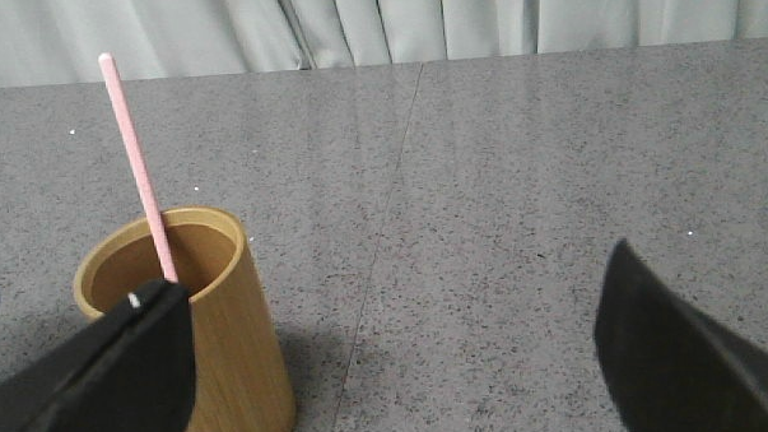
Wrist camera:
How far back from the lens is the pale pink chopstick located at (106, 60)?
About 27.2 centimetres.

Would the tool's pointing direction hit within 5 centimetres of the pale pink chopstick located at (106, 60)? (yes/no)
No.

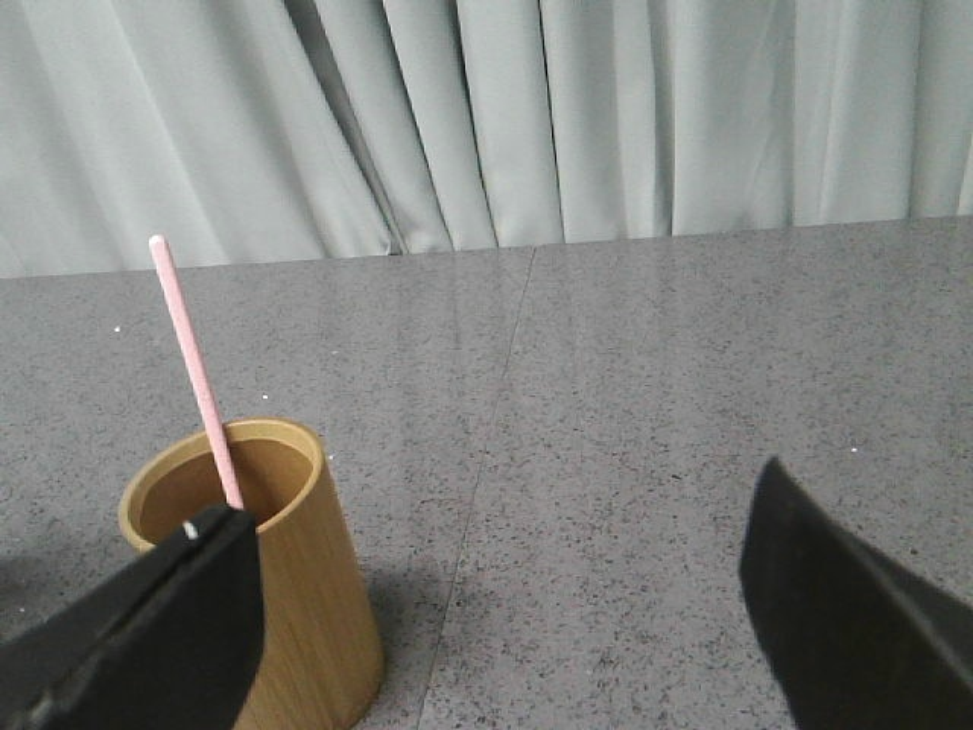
How far back from the lens is the bamboo cylinder located at (320, 676)?
About 31.6 centimetres.

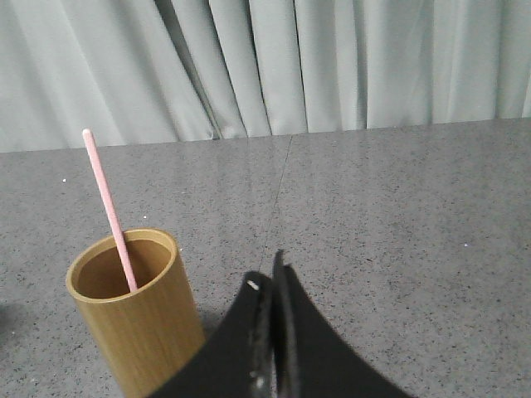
How far back from the lens is the bamboo cylinder located at (146, 331)?
About 28.8 centimetres.

